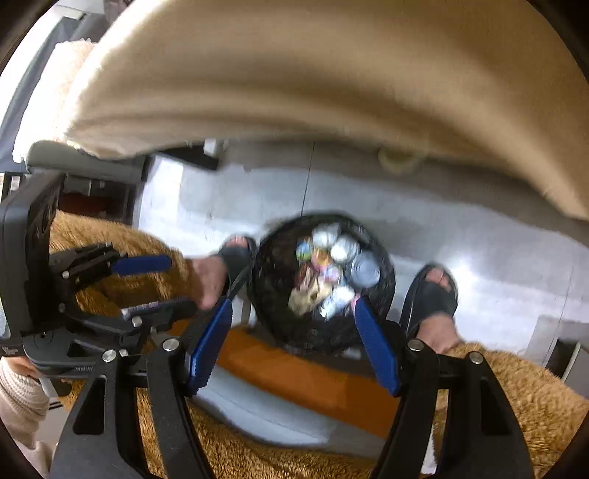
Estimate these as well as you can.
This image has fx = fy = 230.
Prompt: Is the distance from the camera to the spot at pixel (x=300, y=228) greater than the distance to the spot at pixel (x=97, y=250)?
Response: Yes.

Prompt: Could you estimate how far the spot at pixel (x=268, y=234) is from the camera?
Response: Depth: 37.3 cm.

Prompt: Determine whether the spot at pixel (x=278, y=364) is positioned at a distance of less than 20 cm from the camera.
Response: No.

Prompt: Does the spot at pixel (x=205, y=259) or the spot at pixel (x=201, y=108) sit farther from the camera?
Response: My answer is the spot at pixel (x=205, y=259).

